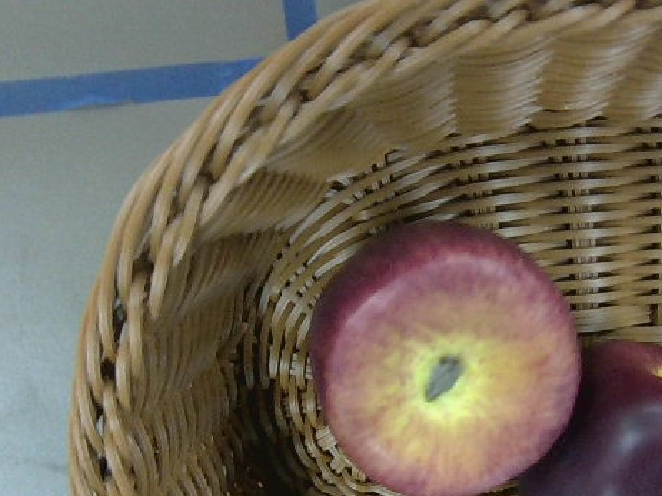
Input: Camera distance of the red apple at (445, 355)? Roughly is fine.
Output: 17 centimeters
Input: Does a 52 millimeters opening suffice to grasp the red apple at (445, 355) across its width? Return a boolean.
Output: false
